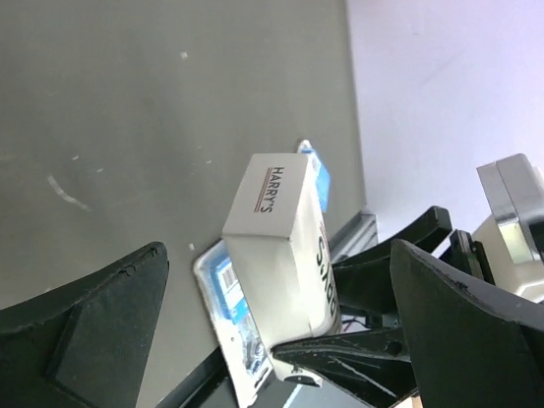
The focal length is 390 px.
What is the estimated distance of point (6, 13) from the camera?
235 mm

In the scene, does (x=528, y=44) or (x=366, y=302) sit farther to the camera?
(x=528, y=44)

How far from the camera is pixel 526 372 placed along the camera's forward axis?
6.6 cm

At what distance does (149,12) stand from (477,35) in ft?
2.084

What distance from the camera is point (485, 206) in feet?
2.561

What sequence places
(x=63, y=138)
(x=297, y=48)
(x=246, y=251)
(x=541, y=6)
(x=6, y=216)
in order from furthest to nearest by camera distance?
(x=541, y=6)
(x=297, y=48)
(x=63, y=138)
(x=6, y=216)
(x=246, y=251)

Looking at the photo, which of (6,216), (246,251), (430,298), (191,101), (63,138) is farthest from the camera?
(191,101)

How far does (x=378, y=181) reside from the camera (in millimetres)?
875

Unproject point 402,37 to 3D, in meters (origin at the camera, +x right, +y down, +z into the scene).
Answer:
(0.264, -0.336, 0.766)

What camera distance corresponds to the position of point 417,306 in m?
0.118

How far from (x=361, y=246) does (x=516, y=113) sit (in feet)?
1.287

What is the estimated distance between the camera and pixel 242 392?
438mm

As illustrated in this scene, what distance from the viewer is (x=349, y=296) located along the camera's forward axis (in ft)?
0.854

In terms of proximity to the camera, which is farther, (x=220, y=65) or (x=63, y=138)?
(x=220, y=65)

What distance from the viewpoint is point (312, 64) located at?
622 mm

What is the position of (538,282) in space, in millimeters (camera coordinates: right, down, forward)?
(124, 36, 176)

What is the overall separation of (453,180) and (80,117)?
0.734 metres

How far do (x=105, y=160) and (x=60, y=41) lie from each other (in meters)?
0.088

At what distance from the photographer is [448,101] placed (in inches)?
29.91

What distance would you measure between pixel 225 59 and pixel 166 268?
0.333 meters

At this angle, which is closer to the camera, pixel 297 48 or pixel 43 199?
pixel 43 199

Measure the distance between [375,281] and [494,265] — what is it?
7.2cm

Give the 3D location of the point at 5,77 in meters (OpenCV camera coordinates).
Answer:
(-0.164, -0.078, 0.235)
